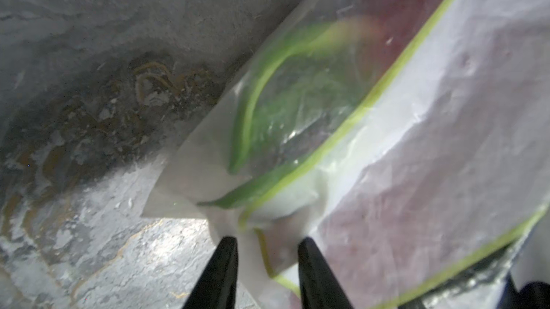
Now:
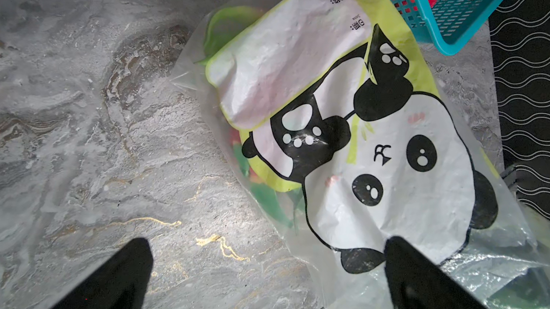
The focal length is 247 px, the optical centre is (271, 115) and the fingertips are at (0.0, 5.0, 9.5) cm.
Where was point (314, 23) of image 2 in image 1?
[522, 56]
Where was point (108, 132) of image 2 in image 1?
out of view
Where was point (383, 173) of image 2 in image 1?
out of view
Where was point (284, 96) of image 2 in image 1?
[438, 257]
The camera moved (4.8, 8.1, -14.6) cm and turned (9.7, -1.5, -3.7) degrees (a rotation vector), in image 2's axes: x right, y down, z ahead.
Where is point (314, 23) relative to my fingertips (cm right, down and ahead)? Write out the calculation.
In image 1: (522, 56)
Lens distortion: small
With the camera's turn undone = (522, 56) rotated by (-9.7, 1.5, 3.7) degrees = (532, 114)
Shift in x = 532 - 314 = 218 px
Pixels from centre = 532 - 271 = 261 px
Depth = (focal length × move right - pixels from centre × move ahead) / shift = (247 × 4.8 - 261 × (-14.6)) / 218 = (1185.6 - (-3810.6)) / 218 = 4996.2 / 218 = 22.9 cm
Right of the camera ≈ 4.0 cm
Down from the camera ≈ -8.1 cm
Offset = (right, down, depth) - fingertips = (4.0, -8.1, 22.9) - (0.0, 5.0, 9.5) = (4.0, -13.1, 13.4) cm
Is that point where the fingertips would close? no
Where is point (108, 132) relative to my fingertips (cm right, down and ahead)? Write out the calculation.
In image 1: out of view, so can't triangulate
Depth by eye ≈ 24.5 cm
Right of the camera ≈ -16.2 cm
Down from the camera ≈ 1.5 cm
Offset = (right, down, depth) - fingertips = (-16.2, 1.5, 24.5) - (0.0, 5.0, 9.5) = (-16.2, -3.5, 15.0) cm
Is that point where the fingertips would close? no
